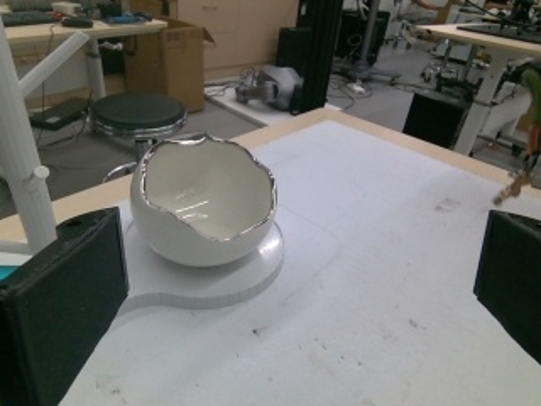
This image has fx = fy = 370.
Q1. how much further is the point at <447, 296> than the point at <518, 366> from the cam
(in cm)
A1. 6.1

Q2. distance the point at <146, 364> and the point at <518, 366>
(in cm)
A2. 30.1

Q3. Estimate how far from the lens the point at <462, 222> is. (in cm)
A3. 49.4

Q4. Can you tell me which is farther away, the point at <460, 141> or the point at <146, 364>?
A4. point at <460, 141>

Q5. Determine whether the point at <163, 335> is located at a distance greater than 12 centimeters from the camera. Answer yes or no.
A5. Yes.

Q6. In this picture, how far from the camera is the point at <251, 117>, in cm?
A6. 239.9

